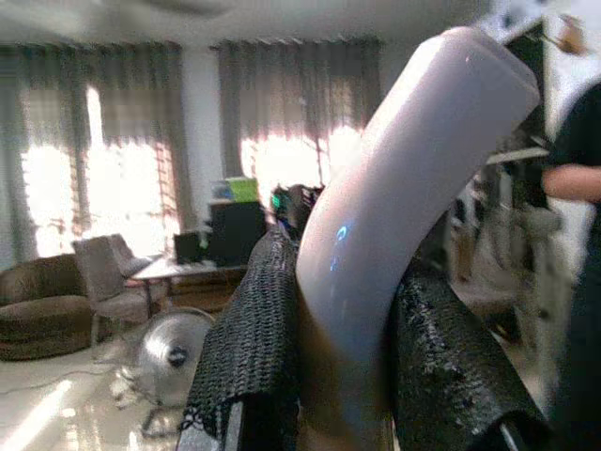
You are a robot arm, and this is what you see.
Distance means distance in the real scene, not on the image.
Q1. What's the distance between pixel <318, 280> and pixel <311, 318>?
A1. My estimate is 8 millimetres.

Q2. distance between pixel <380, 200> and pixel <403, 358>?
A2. They're about 29 millimetres apart.

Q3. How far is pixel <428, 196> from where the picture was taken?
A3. It's roughly 74 millimetres from the lens.

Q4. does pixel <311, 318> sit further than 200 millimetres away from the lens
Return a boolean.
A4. false

